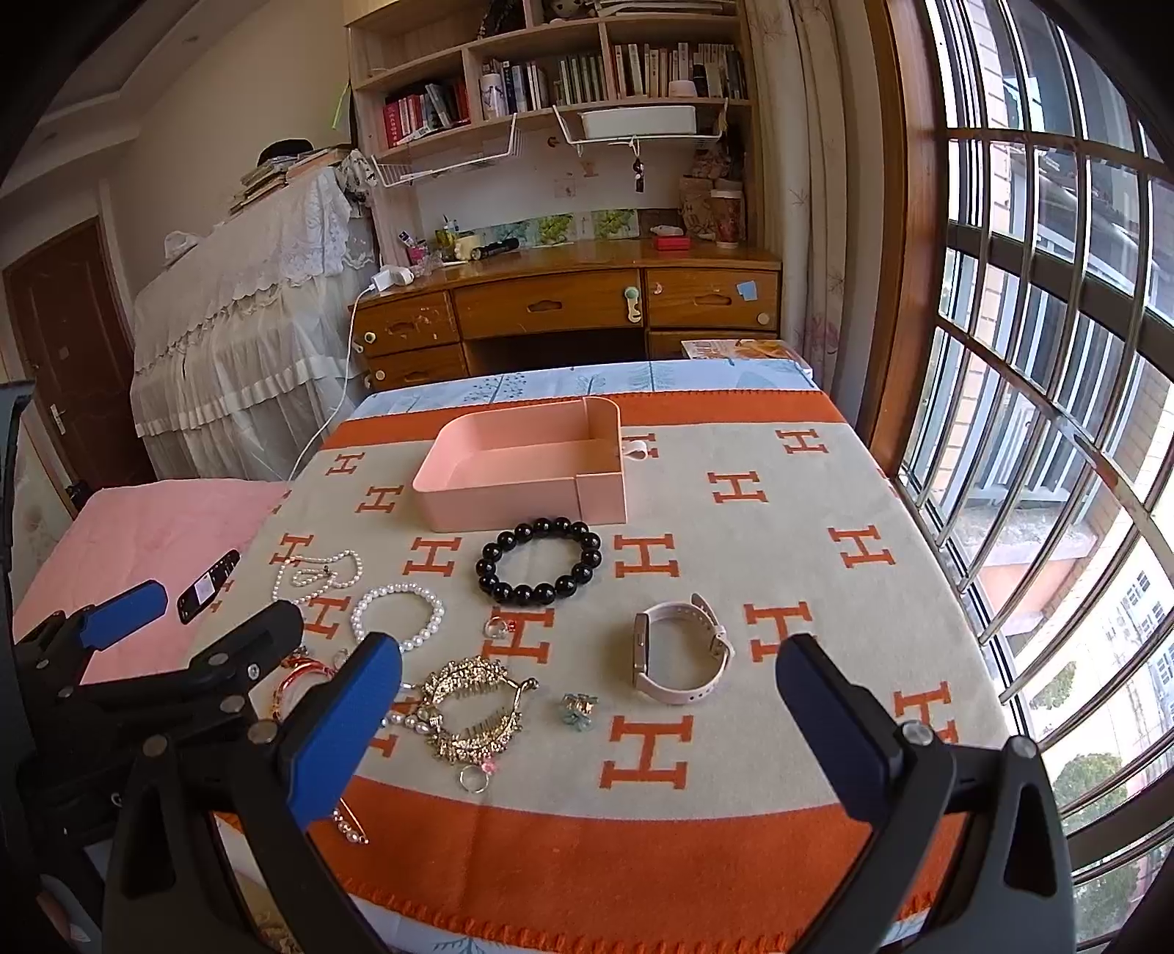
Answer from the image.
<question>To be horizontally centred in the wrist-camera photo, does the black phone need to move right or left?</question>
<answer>right</answer>
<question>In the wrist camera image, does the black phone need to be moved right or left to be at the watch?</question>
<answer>right</answer>
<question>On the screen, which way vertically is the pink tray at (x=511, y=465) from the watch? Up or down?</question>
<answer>up</answer>
